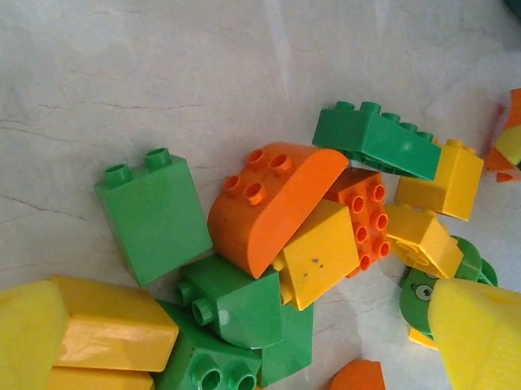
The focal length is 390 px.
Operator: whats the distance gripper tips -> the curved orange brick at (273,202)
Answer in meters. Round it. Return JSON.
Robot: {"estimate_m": 0.06}
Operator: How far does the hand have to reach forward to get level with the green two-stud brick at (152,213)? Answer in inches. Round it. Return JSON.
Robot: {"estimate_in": 2}
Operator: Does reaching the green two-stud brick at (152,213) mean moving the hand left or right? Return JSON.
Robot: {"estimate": "left"}
